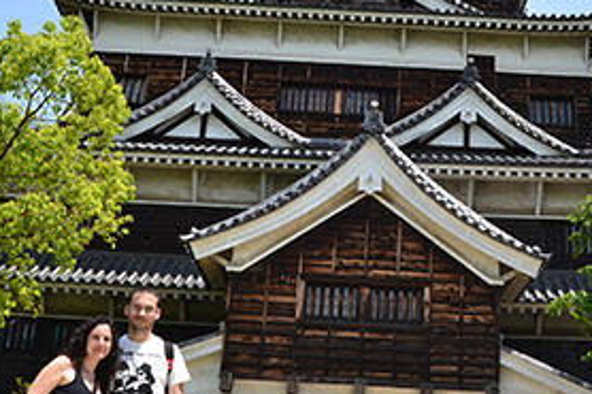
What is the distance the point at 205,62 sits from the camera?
20.0m

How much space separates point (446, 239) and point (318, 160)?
13.3ft

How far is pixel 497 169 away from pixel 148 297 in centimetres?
1365

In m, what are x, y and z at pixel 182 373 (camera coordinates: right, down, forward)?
(-0.74, 1.16, 5.83)

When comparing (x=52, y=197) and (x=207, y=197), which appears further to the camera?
(x=207, y=197)

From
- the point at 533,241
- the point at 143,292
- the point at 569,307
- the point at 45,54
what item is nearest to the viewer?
the point at 143,292

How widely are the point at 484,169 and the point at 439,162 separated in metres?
1.00

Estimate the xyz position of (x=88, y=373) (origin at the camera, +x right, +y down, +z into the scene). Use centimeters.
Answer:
(-130, 111, 566)

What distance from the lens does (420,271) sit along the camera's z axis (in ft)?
51.0

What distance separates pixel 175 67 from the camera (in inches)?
865

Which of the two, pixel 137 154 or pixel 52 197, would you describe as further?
pixel 137 154

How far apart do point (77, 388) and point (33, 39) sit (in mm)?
6707

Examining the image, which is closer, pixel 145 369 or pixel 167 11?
pixel 145 369

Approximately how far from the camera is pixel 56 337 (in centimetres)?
1831

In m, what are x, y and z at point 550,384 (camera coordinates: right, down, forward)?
(4.54, 3.33, 14.92)

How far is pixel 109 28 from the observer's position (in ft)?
73.1

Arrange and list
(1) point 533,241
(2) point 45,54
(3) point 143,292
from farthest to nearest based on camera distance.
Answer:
(1) point 533,241 → (2) point 45,54 → (3) point 143,292

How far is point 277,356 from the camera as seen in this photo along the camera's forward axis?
50.9ft

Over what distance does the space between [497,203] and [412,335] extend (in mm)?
4866

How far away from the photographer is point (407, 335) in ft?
50.8

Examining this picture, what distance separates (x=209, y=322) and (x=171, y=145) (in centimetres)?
405

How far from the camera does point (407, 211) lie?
15649 millimetres

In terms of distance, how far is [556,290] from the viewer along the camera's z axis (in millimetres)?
17104
